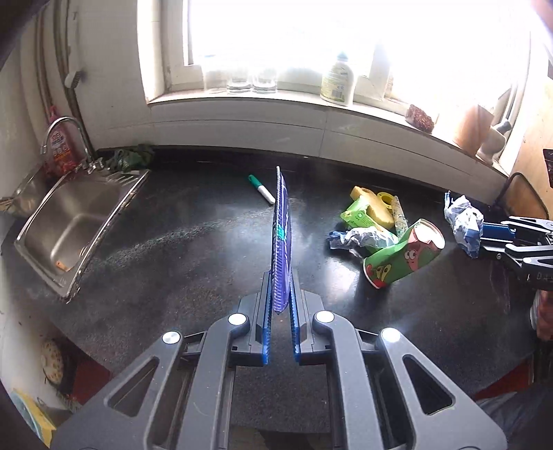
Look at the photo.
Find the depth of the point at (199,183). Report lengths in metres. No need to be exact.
It's roughly 0.47 metres from the lens.
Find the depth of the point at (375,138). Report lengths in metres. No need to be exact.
It's roughly 0.42 metres from the lens.
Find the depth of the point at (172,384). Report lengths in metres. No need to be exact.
It's roughly 0.05 metres from the lens.
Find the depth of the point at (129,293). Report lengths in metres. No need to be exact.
It's roughly 0.28 metres from the lens.
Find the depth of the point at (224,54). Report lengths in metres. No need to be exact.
It's roughly 0.36 metres from the lens.
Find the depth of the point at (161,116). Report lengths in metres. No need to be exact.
It's roughly 0.44 metres from the lens.
